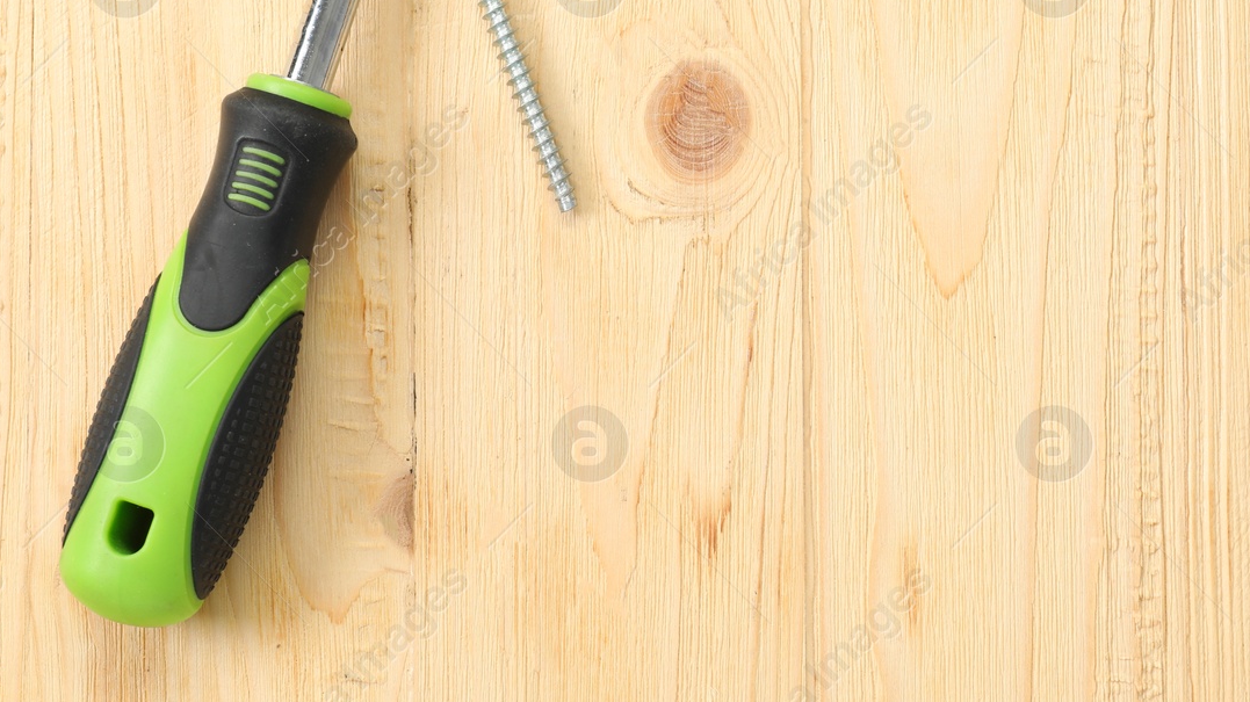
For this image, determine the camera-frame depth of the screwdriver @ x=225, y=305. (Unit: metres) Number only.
0.368
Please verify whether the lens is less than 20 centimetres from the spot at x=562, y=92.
no
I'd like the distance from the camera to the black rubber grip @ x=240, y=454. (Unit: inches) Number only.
14.6
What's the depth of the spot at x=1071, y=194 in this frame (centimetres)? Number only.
41.4
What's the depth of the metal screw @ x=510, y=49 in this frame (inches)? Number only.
15.6
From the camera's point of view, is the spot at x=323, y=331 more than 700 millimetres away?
no
